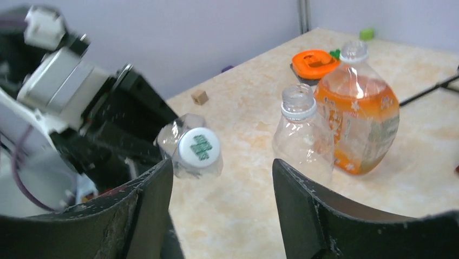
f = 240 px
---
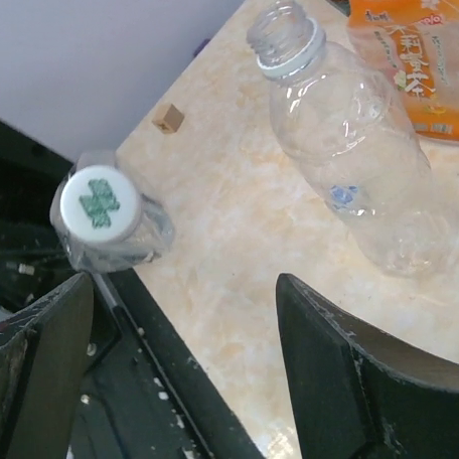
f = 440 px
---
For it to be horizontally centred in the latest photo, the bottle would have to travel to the left.
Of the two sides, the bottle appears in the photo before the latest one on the right.
